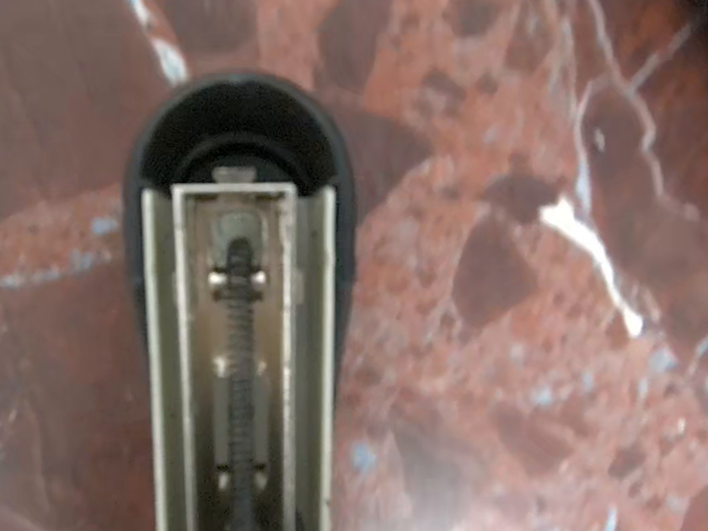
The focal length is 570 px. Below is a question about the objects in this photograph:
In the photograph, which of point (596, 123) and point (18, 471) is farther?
point (596, 123)

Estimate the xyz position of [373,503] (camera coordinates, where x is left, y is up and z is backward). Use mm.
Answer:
(-3, -40, -100)

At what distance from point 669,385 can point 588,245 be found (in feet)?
0.095

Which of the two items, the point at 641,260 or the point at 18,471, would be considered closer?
the point at 18,471

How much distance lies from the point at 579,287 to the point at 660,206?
0.018 m

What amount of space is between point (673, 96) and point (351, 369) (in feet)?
0.222

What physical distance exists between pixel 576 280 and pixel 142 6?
82 millimetres

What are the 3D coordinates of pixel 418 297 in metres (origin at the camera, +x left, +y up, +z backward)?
(-0.010, -0.005, -0.099)

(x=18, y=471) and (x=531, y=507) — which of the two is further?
(x=531, y=507)

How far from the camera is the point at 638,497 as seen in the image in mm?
112

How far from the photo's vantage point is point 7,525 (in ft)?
0.276

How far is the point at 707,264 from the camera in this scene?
4.39 inches

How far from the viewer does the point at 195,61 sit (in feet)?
0.288

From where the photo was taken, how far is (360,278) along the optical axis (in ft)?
0.316

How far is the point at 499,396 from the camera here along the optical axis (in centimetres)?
10.4

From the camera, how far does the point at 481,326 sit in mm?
102

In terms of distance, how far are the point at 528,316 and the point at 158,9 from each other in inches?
3.00

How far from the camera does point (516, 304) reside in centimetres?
10.3

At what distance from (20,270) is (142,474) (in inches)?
1.47

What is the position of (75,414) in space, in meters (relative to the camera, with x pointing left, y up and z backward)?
(0.046, -0.023, -0.086)

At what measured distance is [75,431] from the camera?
8.6 centimetres
